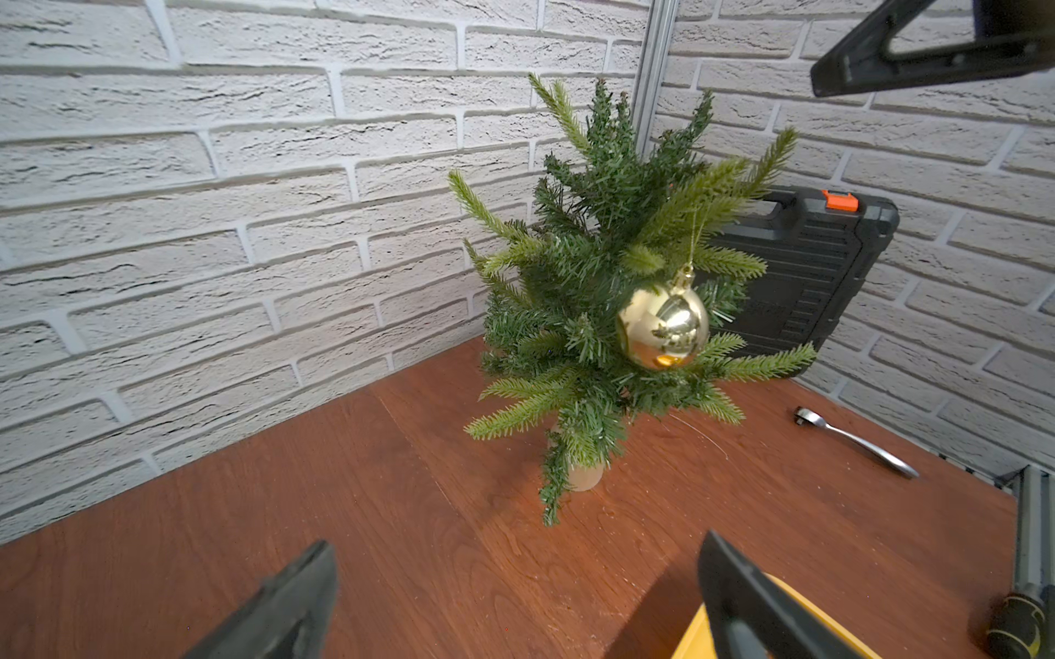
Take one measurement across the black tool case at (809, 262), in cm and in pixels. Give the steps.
Actual size ~ 25.1 cm
Endpoints: (803, 187), (816, 348)
Size in pixels = sqrt((816 - 803)**2 + (348 - 187)**2) = 162 px
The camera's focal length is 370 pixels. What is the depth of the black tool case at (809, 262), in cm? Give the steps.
Depth = focal length * actual size / size in pixels = 370 * 25.1 / 162 = 57.3 cm
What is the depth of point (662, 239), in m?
0.286
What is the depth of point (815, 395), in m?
0.612
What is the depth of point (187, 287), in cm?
41.1
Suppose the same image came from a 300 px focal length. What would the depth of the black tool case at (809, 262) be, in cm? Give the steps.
Depth = focal length * actual size / size in pixels = 300 * 25.1 / 162 = 46.5 cm
